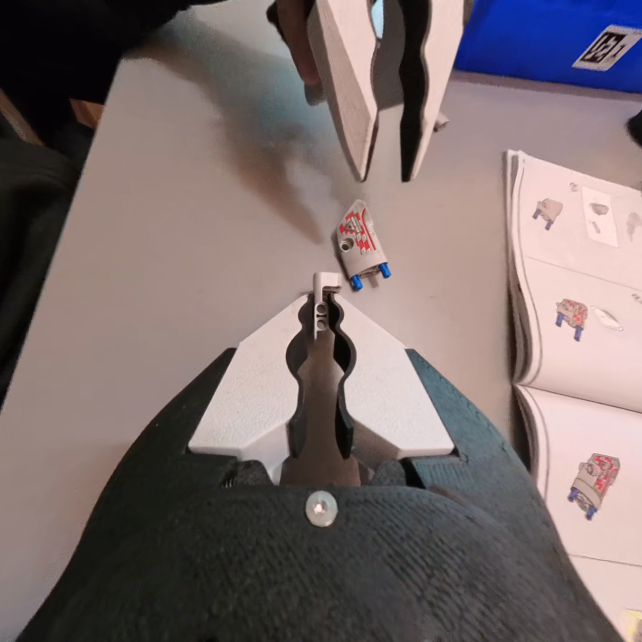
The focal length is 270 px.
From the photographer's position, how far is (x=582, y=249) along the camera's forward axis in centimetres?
20.4

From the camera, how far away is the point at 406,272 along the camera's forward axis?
0.589 ft

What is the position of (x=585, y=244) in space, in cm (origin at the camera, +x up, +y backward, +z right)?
(5.9, -20.6, 20.3)

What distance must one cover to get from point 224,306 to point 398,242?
0.400 ft

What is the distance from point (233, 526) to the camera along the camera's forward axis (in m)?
0.05

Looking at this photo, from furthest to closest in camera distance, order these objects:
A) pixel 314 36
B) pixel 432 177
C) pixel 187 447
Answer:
pixel 432 177
pixel 314 36
pixel 187 447

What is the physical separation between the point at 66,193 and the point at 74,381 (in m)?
0.15

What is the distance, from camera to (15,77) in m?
0.22

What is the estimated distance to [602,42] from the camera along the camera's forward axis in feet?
0.79

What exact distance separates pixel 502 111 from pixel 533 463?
0.29 m

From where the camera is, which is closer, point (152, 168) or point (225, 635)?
point (225, 635)

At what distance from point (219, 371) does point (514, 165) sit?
0.902 ft

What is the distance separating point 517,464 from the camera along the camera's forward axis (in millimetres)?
61

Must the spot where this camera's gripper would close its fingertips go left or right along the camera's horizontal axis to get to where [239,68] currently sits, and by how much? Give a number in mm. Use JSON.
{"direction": "left", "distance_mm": 65}

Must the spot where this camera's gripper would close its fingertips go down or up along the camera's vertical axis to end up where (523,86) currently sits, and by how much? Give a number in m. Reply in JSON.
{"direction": "up", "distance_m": 0.214}

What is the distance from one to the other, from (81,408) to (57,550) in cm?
5.7

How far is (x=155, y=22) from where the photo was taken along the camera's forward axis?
198 mm

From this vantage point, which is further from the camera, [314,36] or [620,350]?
[620,350]

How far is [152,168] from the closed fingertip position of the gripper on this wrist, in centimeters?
14.1

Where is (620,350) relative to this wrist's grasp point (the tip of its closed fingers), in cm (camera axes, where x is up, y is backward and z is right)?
(-3.2, -1.1, 18.2)

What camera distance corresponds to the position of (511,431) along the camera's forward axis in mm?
155

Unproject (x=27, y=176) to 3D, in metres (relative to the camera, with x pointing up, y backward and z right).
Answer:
(0.093, -0.174, -0.190)

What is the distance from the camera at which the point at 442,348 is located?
16.6cm

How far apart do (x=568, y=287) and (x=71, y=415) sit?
30.3 centimetres

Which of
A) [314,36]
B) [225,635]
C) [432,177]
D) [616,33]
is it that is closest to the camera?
[225,635]

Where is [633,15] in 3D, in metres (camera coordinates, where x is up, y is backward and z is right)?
(0.251, -0.222, 0.257)

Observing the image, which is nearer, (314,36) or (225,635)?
(225,635)
